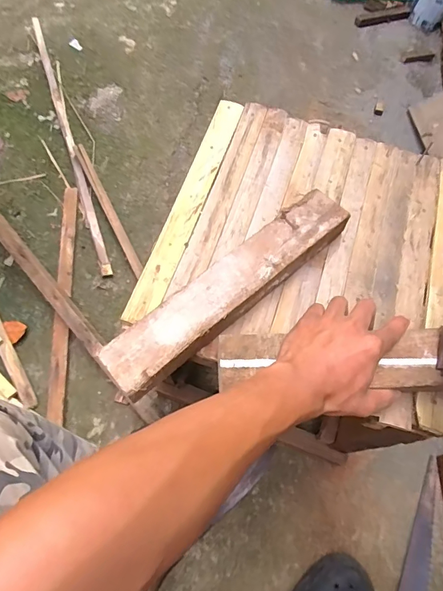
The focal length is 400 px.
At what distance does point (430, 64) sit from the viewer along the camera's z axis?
47.83 inches

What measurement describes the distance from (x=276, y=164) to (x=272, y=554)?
26.03 inches

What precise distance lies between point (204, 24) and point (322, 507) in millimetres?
1363

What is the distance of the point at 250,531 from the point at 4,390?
0.539 metres

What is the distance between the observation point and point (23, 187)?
1.009 meters

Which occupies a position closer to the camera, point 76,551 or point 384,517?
point 76,551

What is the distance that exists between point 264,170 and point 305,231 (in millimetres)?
136

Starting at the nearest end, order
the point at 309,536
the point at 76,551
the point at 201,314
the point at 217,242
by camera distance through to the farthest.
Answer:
the point at 76,551, the point at 201,314, the point at 217,242, the point at 309,536

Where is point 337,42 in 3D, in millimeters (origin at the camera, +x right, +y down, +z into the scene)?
(355, -776, 1243)

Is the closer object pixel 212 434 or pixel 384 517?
pixel 212 434

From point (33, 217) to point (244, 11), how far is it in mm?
941

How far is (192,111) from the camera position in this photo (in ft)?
3.760

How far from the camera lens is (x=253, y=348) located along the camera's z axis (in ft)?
1.344

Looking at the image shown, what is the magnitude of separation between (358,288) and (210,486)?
12.80 inches

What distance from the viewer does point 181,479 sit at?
0.224 metres

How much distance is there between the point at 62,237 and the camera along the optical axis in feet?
3.048

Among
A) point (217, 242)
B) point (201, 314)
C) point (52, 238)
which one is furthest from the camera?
point (52, 238)

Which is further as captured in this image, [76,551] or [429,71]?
[429,71]

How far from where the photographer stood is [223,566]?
710mm

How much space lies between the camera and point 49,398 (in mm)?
797

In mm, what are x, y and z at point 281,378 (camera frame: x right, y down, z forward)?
(50, 68, 336)

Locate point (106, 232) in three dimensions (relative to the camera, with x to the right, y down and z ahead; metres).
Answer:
(-0.275, -0.150, 0.968)

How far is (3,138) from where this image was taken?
3.534ft
